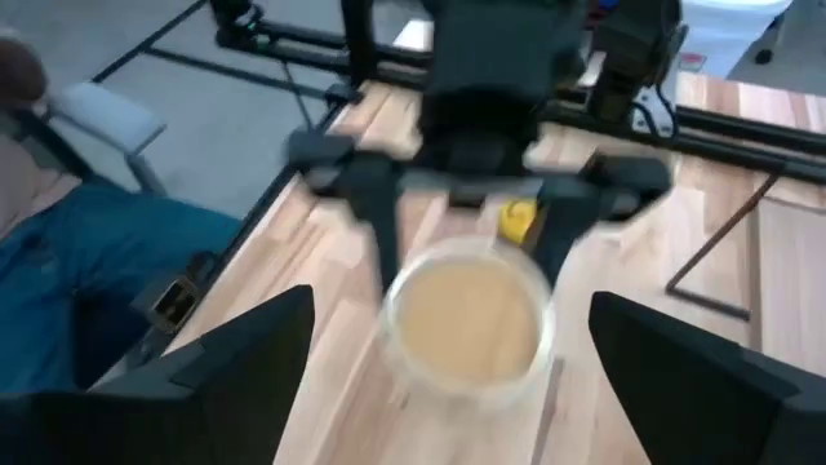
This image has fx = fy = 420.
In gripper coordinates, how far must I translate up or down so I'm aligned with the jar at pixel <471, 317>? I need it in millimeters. 22mm down
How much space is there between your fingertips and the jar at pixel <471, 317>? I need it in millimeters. 39mm
